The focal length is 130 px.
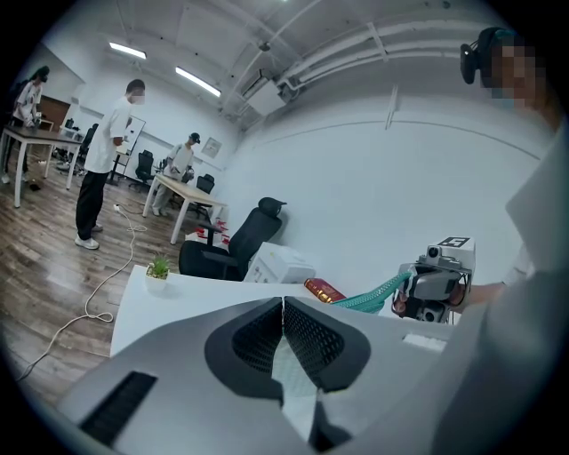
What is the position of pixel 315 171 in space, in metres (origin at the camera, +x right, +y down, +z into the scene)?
(0.287, -0.541, 1.193)

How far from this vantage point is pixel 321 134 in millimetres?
1282

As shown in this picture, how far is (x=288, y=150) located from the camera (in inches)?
64.51

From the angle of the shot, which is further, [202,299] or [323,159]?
[323,159]

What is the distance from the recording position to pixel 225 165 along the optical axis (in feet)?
13.186

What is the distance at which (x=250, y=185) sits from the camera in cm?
211.6

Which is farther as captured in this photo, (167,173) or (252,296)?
(167,173)

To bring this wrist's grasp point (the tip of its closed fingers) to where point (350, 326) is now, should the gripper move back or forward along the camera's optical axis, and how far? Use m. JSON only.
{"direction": "back", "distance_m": 0.046}

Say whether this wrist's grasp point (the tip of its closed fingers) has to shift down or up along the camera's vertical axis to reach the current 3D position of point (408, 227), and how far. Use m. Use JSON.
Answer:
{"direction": "up", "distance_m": 0.061}

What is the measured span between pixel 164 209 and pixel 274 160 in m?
2.383

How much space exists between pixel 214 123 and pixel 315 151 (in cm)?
401.8

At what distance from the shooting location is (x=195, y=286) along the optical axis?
1.100 ft

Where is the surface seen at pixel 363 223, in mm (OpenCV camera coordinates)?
(494, -37, 780)

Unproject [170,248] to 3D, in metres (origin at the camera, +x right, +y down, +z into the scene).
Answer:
(-1.557, 0.259, 1.510)

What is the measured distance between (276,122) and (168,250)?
2952mm

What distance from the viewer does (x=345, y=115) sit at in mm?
1111

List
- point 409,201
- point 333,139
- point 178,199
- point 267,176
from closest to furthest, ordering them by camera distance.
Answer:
1. point 409,201
2. point 333,139
3. point 267,176
4. point 178,199

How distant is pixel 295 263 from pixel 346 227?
411mm

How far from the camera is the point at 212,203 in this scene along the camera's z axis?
6.655ft

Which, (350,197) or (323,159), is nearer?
(350,197)

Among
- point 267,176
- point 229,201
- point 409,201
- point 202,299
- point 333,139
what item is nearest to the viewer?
point 202,299

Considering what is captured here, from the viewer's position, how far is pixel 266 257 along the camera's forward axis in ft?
2.795

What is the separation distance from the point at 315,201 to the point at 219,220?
1680 millimetres

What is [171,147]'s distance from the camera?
2.911 meters

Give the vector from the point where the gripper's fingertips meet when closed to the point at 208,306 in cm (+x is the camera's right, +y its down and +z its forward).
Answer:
(-20.9, 15.0, 19.2)

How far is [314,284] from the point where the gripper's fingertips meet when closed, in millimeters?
670

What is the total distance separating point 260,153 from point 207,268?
2179 mm
